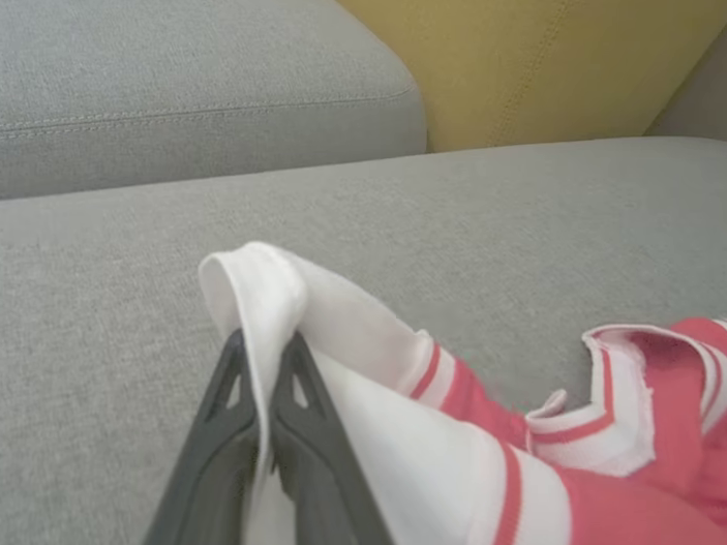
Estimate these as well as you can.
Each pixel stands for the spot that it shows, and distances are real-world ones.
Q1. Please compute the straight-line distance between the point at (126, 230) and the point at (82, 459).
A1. Roughly 0.122 m in a straight line.

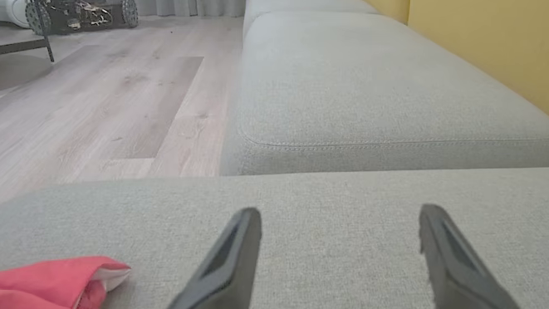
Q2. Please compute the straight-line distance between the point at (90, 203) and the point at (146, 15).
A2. Roughly 3.525 m in a straight line.

